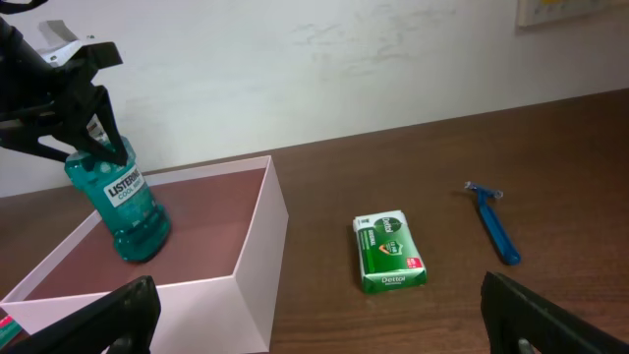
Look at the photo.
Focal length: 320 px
the green Dettol soap bar at (391, 264) breadth: 52 millimeters
